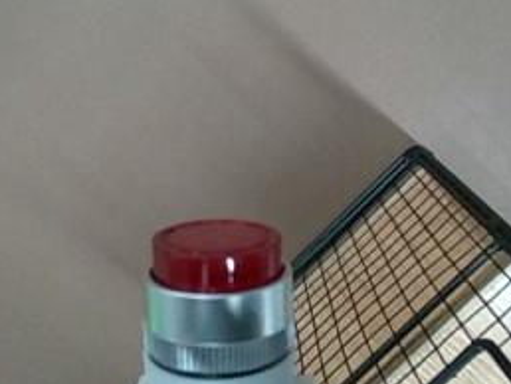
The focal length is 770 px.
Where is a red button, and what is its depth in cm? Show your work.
Pixel: (218, 256)
Edge pixels: (153, 256), (282, 256)
Size in pixels = 282 - 153 = 129 px
True size: about 2.3 cm
Distance = focal length * true size / size in pixels = 770 * 2.3 / 129 = 13.7 cm
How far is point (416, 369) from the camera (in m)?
0.303
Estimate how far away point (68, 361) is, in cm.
48.4
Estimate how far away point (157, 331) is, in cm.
13.6
